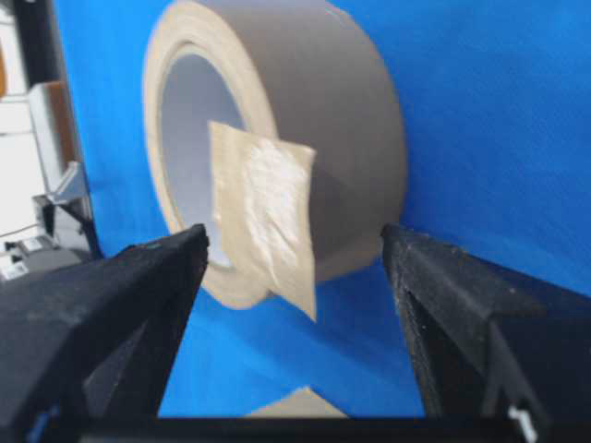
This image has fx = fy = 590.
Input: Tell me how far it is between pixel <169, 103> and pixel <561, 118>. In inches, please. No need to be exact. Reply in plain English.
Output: About 5 inches.
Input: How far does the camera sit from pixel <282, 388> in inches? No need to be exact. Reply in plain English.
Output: Approximately 11 inches.
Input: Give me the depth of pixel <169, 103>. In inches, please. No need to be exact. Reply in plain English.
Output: Close to 9 inches.
